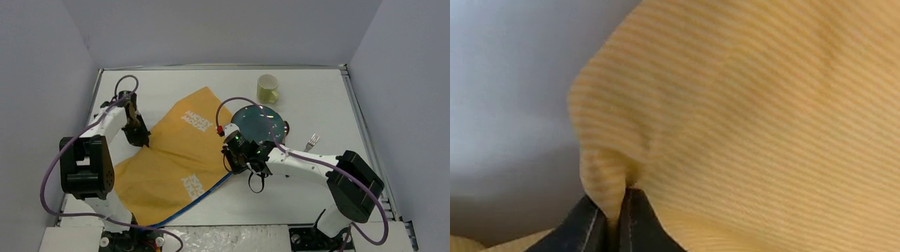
The off-center distance of the cloth at [812, 67] from the gripper centerline is 5.6 centimeters right.
